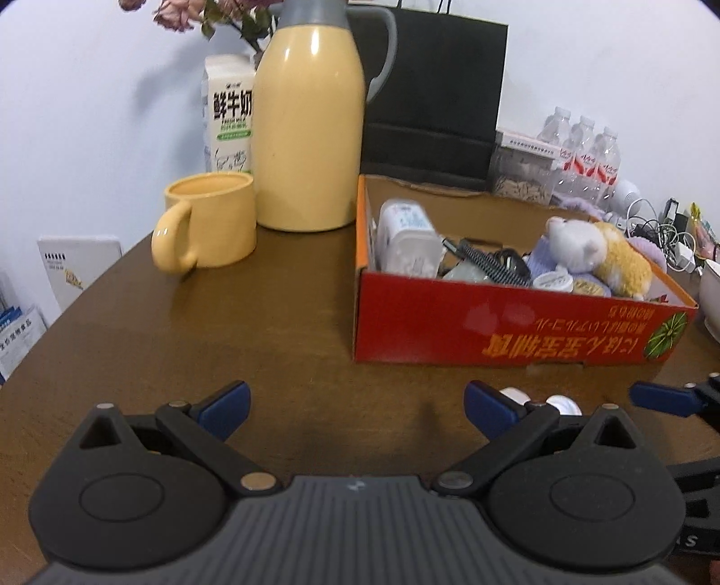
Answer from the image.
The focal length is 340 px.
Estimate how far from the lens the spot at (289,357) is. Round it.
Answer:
23 centimeters.
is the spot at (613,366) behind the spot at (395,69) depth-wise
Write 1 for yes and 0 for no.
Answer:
0
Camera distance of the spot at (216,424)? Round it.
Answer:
10 centimeters.
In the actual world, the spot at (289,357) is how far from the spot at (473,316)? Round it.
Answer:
12 centimeters.
